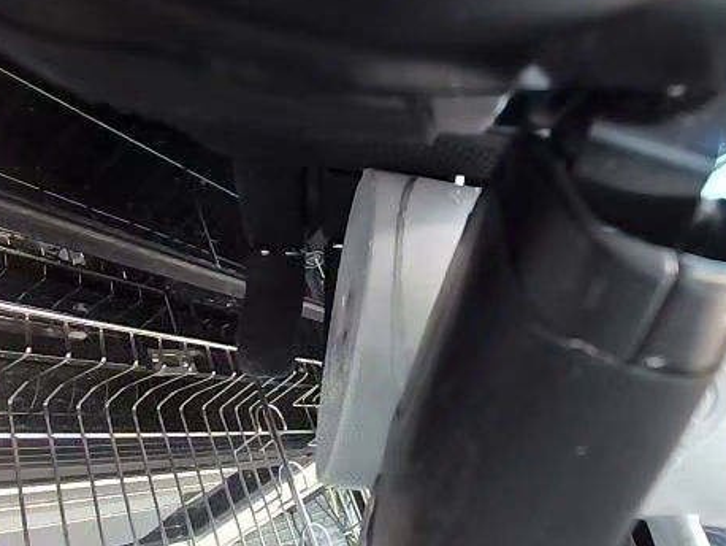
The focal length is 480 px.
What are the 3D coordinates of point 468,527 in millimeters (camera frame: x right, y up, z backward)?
(14, -33, -60)

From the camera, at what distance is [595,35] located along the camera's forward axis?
0.046m

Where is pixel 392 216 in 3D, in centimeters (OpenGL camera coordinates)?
(0.6, 1.1, -9.2)

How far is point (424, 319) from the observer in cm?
9.1

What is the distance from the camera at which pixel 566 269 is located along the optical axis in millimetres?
48

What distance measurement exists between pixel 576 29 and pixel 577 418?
41 mm

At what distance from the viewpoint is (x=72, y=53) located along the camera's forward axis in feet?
0.183

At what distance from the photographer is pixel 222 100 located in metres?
0.058

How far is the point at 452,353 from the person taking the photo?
5.9cm

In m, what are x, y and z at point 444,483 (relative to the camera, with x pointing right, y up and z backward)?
(0.011, -0.027, -0.061)

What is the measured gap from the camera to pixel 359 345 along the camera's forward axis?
0.092m

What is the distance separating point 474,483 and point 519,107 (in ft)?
0.153

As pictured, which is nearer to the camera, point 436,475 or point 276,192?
point 436,475

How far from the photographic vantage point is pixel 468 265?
0.193ft

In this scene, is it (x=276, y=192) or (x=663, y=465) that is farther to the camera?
(x=276, y=192)

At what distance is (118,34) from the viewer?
0.053 m

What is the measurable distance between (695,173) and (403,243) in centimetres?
5.1

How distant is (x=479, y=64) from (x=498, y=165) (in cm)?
1.3

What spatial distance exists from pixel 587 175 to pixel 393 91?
0.023m
